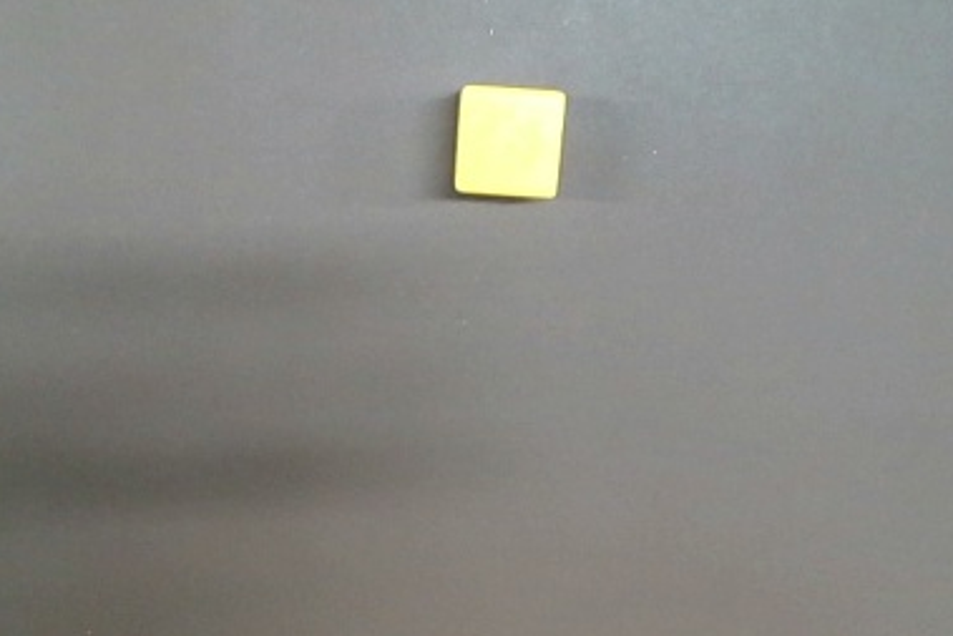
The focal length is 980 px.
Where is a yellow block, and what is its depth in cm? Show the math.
Pixel: (511, 124)
Opposite edges: (507, 197), (513, 89)
Size in pixels = √((513 - 507)² + (197 - 89)²) = 108 px
True size ≈ 4.9 cm
Distance = focal length · true size / size in pixels = 980 · 4.9 / 108 = 44.5 cm
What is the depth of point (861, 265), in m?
0.523
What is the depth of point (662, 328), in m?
0.535
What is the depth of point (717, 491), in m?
0.563
